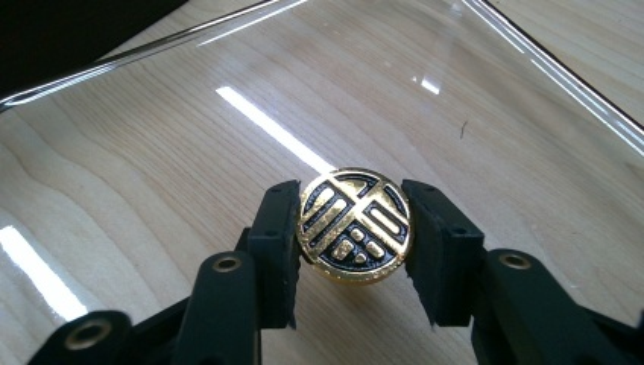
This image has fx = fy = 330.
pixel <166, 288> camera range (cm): 13
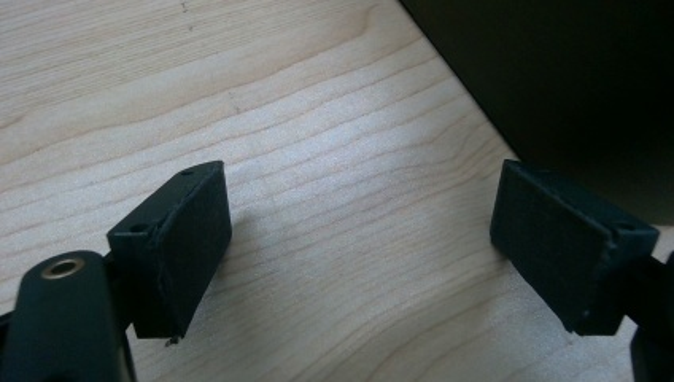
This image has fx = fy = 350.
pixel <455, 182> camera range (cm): 11
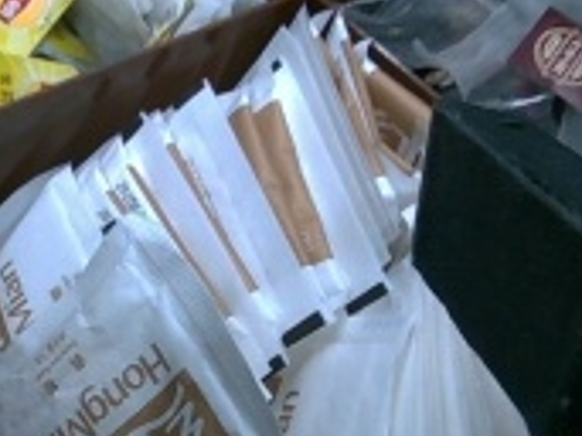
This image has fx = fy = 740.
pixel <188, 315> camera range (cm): 15
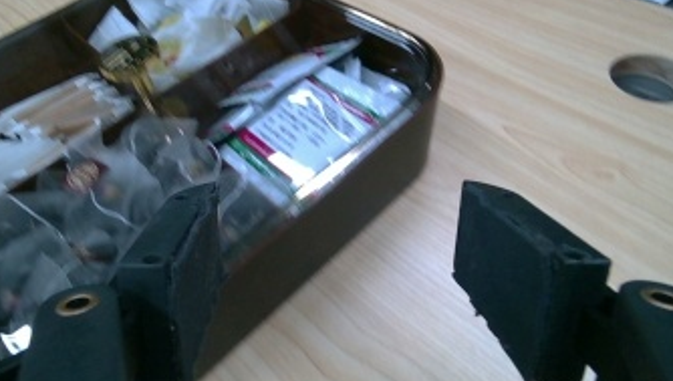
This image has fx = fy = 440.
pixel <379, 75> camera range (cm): 27
